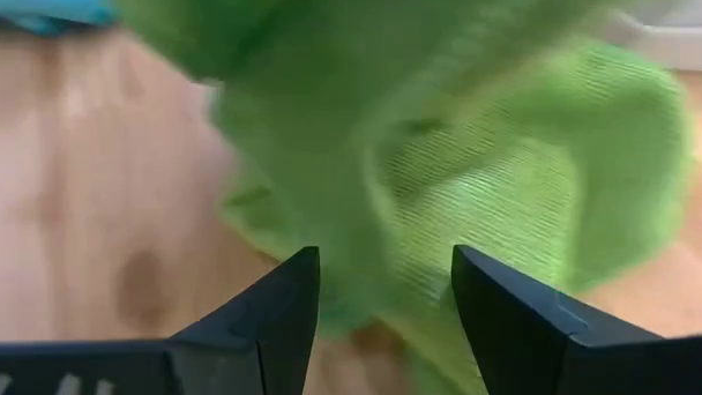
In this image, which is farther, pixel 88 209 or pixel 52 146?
pixel 52 146

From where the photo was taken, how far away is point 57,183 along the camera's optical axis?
0.170 meters

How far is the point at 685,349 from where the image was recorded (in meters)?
0.039

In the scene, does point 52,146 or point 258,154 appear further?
point 52,146

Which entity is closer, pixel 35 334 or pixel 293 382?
pixel 293 382

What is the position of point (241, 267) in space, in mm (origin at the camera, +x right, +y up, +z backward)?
(-42, -27, -145)

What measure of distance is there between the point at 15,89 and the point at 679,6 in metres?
0.331

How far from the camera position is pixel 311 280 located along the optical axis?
8.9cm

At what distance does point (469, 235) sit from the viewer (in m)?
0.124

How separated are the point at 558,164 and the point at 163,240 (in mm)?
156

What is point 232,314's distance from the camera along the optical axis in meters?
0.066

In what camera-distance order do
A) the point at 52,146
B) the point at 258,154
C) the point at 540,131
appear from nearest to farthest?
the point at 258,154 → the point at 540,131 → the point at 52,146

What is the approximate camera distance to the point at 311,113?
0.103 meters

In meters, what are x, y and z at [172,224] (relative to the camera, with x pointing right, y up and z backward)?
(-0.074, -0.011, -0.156)

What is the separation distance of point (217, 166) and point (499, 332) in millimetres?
137

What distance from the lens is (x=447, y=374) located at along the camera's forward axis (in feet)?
0.388

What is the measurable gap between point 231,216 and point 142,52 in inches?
5.28

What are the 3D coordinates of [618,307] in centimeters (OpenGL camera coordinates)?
(9.3, -3.9, -12.9)

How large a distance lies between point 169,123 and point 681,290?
0.742ft

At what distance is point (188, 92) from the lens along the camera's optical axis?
0.648 feet

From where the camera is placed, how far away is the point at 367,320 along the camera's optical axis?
0.424 ft

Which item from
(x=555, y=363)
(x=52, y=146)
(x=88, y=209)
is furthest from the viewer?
(x=52, y=146)

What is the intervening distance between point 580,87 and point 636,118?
23 millimetres
